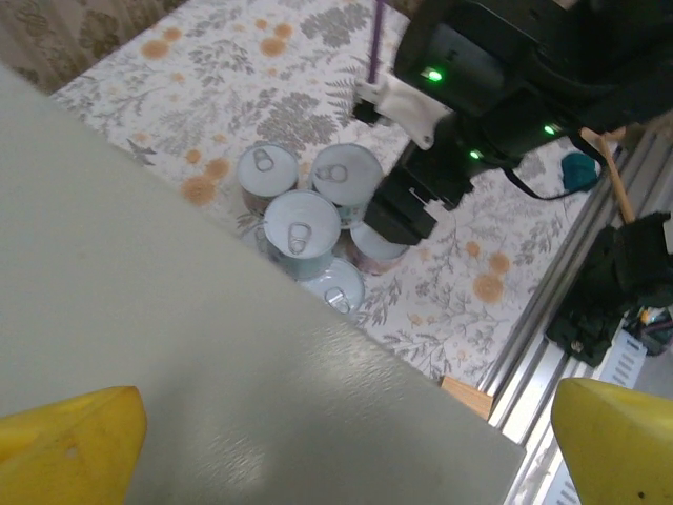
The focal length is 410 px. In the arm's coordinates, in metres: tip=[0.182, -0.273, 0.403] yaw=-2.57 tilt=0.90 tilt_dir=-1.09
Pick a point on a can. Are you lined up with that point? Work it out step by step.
Can: at (302, 230)
Where the gripper would land if it went straight down: (335, 414)
Error right in the picture ≈ -0.014 m
Error up in the picture ≈ 0.183 m
Picture right, in the arm's axes = (cos(yaw), sin(yaw)) = (cos(-2.57), sin(-2.57)) = (-0.841, -0.541)
Picture up, in the arm's axes = (-sin(yaw), cos(yaw)) = (0.541, -0.841)
Move = error right × picture right + error up × picture up = -0.014 × (-0.841, -0.541) + 0.183 × (0.541, -0.841) = (0.111, -0.146) m
Goal = tip + move = (0.182, -0.273) + (0.111, -0.146) = (0.293, -0.419) m
Distance to move = √(0.111² + (-0.146)²) = 0.183 m
Lined up (within 0.02 m)? 0.183 ≥ 0.02, so no
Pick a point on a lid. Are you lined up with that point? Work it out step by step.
Lid: at (347, 174)
Where the gripper would land if it went straight down: (335, 414)
Error right in the picture ≈ 0.031 m
Error up in the picture ≈ 0.250 m
Picture right, in the arm's axes = (cos(yaw), sin(yaw)) = (cos(-2.57), sin(-2.57)) = (-0.841, -0.541)
Picture up, in the arm's axes = (-sin(yaw), cos(yaw)) = (0.541, -0.841)
Move = error right × picture right + error up × picture up = 0.031 × (-0.841, -0.541) + 0.250 × (0.541, -0.841) = (0.109, -0.227) m
Goal = tip + move = (0.182, -0.273) + (0.109, -0.227) = (0.291, -0.500) m
Distance to move = √(0.109² + (-0.227)²) = 0.252 m
Lined up (within 0.02 m)? 0.252 ≥ 0.02, so no
